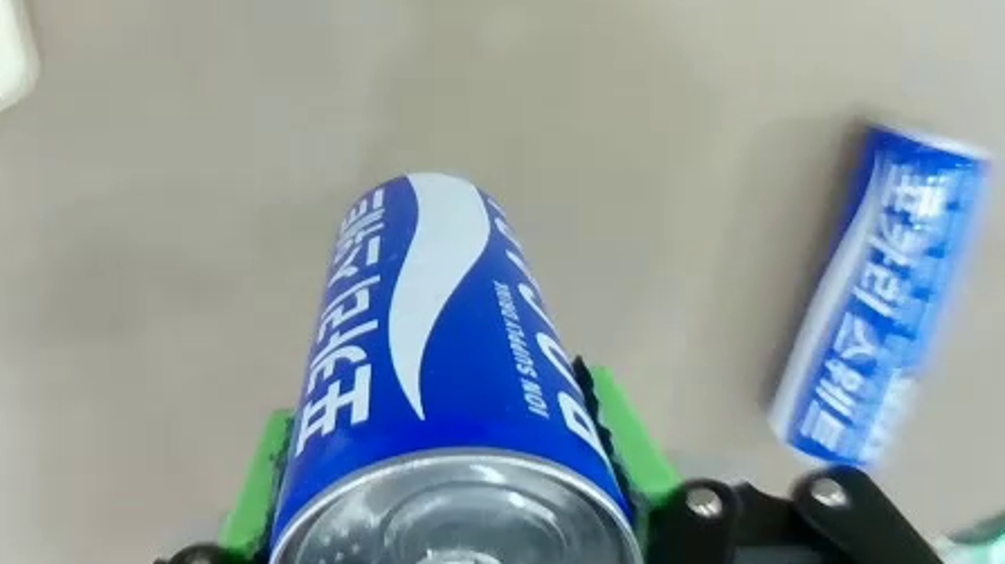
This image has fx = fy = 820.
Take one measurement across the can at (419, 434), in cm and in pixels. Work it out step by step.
Real size ~ 4.5 cm
Edges: (293, 434), (599, 434)
Apparent size = 599 - 293 = 306 px
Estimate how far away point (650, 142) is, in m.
0.290
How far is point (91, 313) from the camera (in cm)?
30.7
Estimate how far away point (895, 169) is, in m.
0.256
